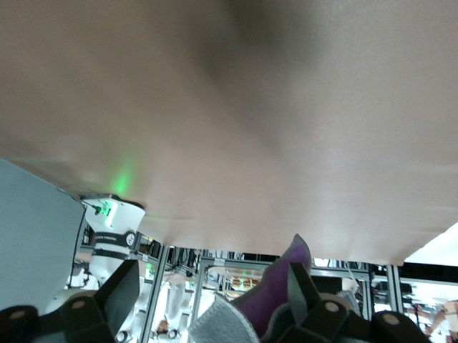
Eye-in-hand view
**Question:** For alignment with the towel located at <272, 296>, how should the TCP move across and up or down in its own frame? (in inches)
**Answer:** right 1.7 in, down 1.5 in

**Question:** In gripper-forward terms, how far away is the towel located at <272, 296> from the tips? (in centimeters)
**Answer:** 4.9 cm

